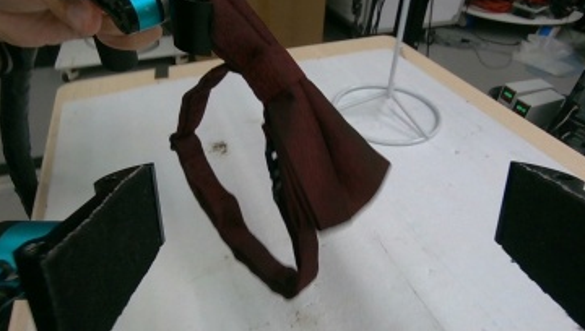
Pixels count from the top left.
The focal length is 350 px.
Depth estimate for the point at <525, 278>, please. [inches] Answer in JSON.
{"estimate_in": 10.8}

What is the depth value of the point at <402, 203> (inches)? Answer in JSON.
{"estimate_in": 13.1}

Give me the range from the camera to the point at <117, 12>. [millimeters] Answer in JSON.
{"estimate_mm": 126}

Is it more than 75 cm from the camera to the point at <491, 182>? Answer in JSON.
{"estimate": false}

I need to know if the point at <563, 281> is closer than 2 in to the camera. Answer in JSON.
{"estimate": false}

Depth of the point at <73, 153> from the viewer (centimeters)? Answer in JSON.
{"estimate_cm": 38.3}

